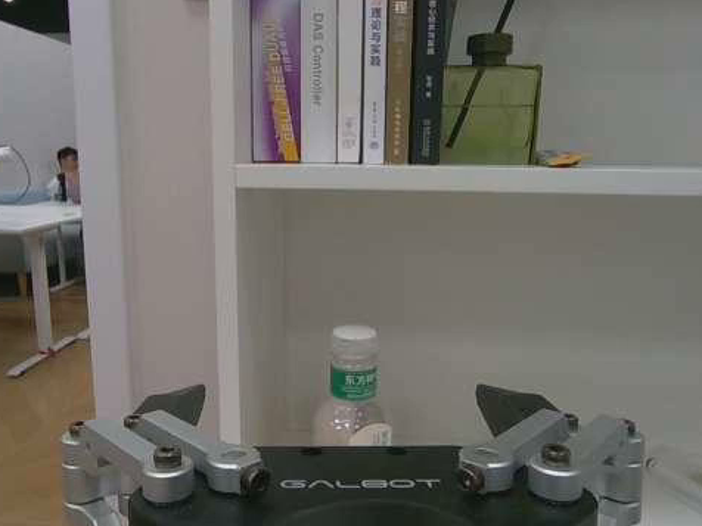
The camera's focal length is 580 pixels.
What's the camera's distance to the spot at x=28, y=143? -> Around 465.3cm.
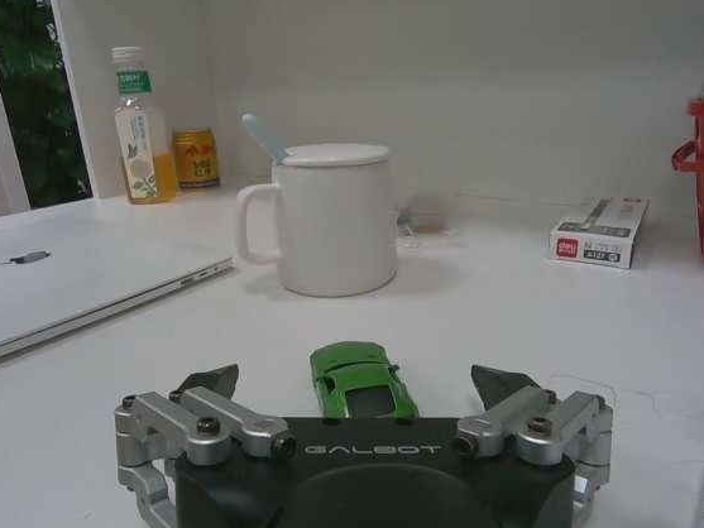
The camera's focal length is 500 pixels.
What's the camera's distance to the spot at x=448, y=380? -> Around 24.4cm.
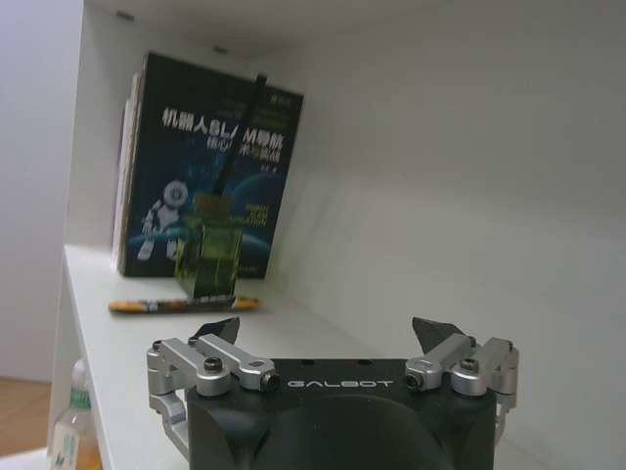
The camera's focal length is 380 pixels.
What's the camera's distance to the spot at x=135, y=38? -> Around 54.2cm.
